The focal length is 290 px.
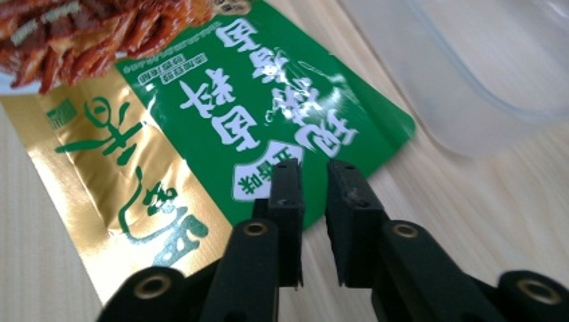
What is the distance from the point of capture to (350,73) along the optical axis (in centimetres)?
16.6

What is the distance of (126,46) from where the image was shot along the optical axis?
166mm

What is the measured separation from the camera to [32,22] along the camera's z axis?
174mm

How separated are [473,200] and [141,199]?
16.0 centimetres

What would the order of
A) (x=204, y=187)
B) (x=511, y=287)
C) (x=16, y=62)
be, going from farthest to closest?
(x=16, y=62)
(x=204, y=187)
(x=511, y=287)

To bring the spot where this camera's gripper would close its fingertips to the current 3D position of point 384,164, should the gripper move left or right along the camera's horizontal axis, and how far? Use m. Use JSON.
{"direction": "right", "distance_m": 0.043}

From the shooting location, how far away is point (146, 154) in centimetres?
14.1

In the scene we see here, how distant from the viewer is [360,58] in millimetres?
180

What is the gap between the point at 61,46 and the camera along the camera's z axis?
16.5 centimetres

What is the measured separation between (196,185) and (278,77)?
0.233 ft

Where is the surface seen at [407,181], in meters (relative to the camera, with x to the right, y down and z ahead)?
(0.062, 0.011, 0.147)

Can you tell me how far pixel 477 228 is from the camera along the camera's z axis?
139mm

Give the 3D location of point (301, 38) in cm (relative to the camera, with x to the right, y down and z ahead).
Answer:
(1.0, -7.3, 17.4)

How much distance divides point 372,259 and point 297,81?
109mm

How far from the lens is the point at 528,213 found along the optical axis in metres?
0.142

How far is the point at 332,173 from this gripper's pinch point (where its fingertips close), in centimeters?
2.1

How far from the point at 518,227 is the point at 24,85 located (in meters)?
0.267

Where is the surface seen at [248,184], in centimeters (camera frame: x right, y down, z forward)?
(-1.7, 1.1, 13.8)

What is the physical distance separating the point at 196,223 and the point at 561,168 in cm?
18.7

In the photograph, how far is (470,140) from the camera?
0.132m

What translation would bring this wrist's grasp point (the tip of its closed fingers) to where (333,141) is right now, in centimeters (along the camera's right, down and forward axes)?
(1.6, -1.6, 3.5)

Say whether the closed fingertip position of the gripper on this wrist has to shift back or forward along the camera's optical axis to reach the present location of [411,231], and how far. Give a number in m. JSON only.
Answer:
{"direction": "back", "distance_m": 0.046}

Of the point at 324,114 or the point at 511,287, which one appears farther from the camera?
the point at 324,114

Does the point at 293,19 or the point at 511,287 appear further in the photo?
the point at 293,19

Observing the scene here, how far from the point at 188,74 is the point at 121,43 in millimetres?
49

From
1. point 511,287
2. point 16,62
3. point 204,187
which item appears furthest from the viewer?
point 16,62

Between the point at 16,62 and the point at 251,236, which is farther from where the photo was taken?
the point at 16,62
